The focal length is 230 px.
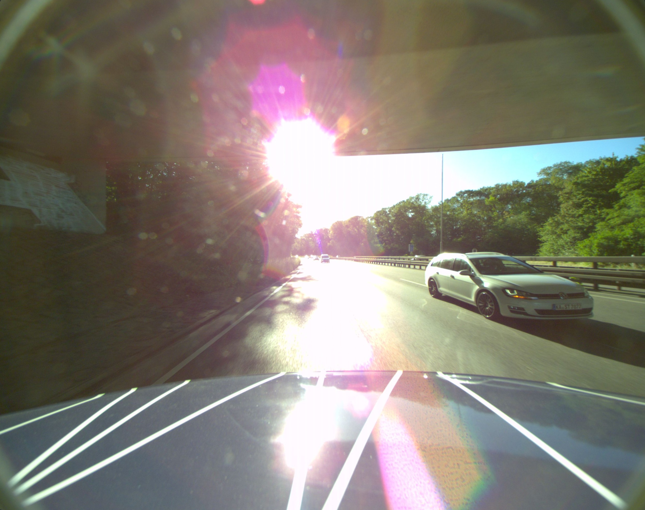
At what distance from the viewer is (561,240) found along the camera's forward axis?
34.7 metres

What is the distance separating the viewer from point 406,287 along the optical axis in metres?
11.0

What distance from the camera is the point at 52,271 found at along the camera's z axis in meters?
6.66

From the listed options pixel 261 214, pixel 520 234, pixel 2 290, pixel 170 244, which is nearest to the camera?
pixel 2 290

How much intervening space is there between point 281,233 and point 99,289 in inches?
1366

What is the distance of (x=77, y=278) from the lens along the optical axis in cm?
696

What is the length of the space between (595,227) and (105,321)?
49476mm

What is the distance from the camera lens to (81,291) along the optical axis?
21.6 feet

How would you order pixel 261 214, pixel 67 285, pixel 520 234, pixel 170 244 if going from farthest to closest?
1. pixel 520 234
2. pixel 261 214
3. pixel 170 244
4. pixel 67 285

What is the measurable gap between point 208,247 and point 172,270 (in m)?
5.15

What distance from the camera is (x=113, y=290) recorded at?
745cm

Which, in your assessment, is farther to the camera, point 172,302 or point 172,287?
point 172,287

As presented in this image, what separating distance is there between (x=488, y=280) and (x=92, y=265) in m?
13.0

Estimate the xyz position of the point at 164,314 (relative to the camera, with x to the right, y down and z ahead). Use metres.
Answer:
(-4.43, 1.59, 6.31)

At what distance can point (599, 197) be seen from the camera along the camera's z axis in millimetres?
32461

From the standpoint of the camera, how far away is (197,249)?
1542 cm

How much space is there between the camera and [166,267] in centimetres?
1089

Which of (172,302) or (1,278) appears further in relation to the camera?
(172,302)

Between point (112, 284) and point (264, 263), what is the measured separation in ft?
34.2

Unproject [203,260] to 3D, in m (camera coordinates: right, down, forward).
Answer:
(-7.99, 0.20, 15.00)

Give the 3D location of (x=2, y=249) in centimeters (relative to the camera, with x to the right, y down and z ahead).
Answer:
(-901, -22, 635)

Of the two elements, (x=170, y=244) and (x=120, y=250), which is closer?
(x=120, y=250)

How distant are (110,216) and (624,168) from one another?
58.3 meters
